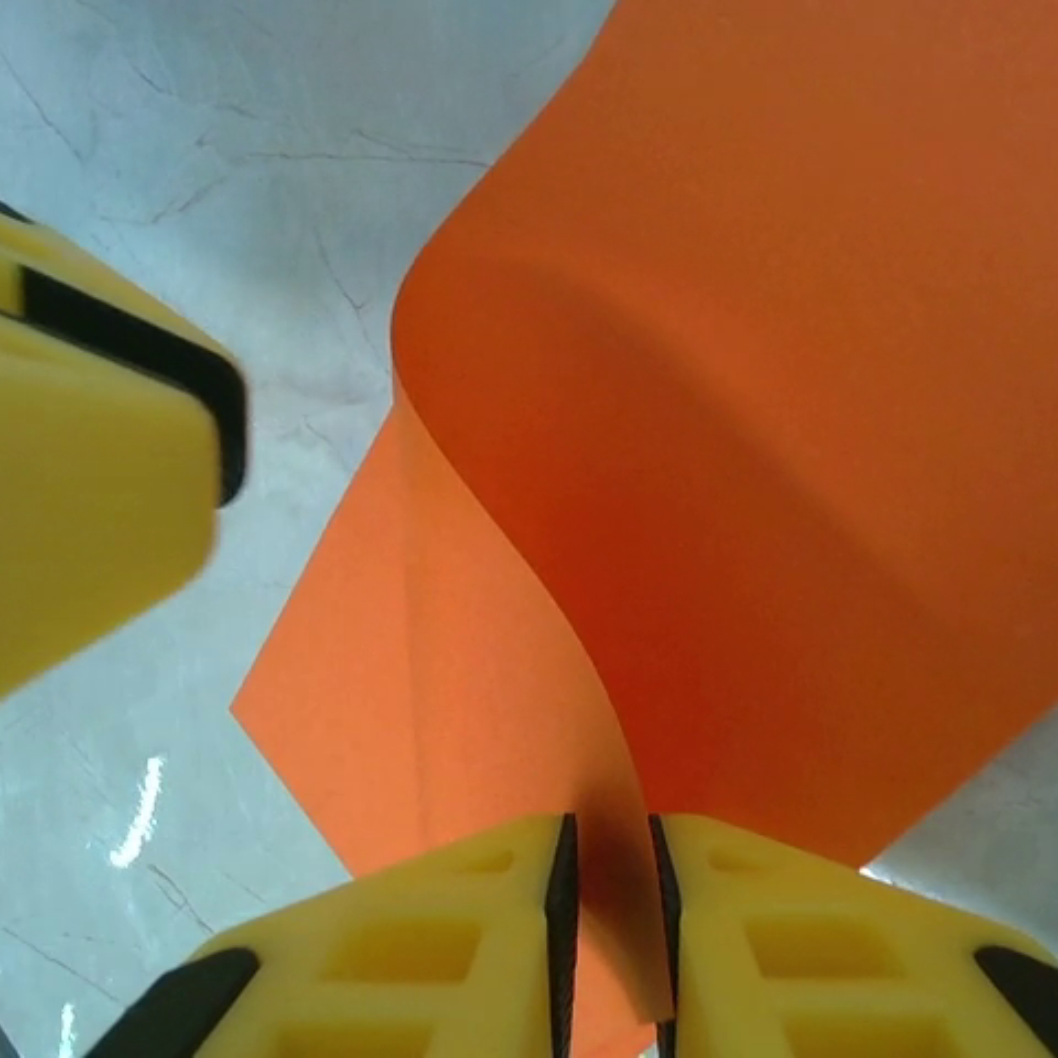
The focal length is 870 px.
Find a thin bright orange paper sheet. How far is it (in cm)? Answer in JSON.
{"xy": [856, 362], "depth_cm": 9.9}
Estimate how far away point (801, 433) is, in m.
0.103
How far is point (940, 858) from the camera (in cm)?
10.1
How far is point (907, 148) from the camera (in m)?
0.094
